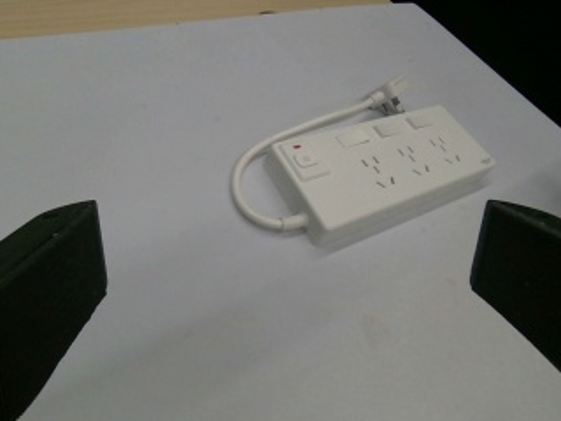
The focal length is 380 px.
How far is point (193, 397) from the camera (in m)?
0.21
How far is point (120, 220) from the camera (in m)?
0.26
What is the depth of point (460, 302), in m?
0.30
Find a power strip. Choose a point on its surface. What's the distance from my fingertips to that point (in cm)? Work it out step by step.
Where the fingertips would meet: at (295, 236), depth ≈ 11.4 cm
Power strip: at (362, 174), depth ≈ 31.1 cm
Ahead = object depth − fingertip depth = 31.1 − 11.4 = 19.7 cm
Right of the fingertips ≈ 7.1 cm
Down from the fingertips ≈ -3.7 cm
Total distance = √(ahead² + right² + down²) = √(19.7² + 7.1² + (-3.7)²) = 21.3 cm
